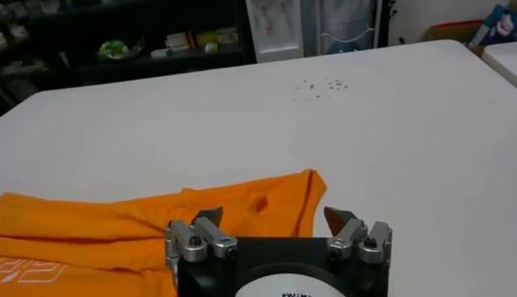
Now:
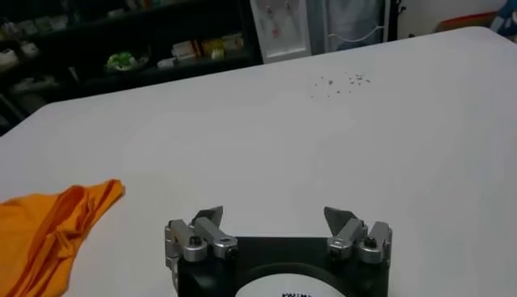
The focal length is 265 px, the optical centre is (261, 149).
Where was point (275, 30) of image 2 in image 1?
[268, 27]
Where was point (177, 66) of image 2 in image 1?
[170, 57]
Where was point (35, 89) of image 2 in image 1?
[24, 72]
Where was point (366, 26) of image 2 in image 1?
[358, 27]
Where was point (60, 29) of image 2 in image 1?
[52, 13]
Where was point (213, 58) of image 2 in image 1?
[207, 51]
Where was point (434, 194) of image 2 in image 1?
[388, 195]
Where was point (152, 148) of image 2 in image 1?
[140, 141]
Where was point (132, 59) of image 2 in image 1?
[124, 47]
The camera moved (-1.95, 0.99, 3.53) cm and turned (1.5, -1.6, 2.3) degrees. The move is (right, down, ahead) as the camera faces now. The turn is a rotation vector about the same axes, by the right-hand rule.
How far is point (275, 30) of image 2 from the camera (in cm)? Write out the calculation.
In image 1: (268, 27)
Lens distortion: small
Without the rotation = (268, 27) rotated by (-1.5, 1.6, -2.3) degrees = (271, 35)
Shift in y = 35 - 30 = 5 px, too small to triangulate
Estimated depth ≈ 154.5 cm
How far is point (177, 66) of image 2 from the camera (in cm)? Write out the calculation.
In image 1: (170, 57)
Lens distortion: small
Without the rotation = (170, 57) rotated by (-1.5, 1.6, -2.3) degrees = (176, 69)
Shift in y = 69 - 66 = 3 px, too small to triangulate
Estimated depth ≈ 184.1 cm
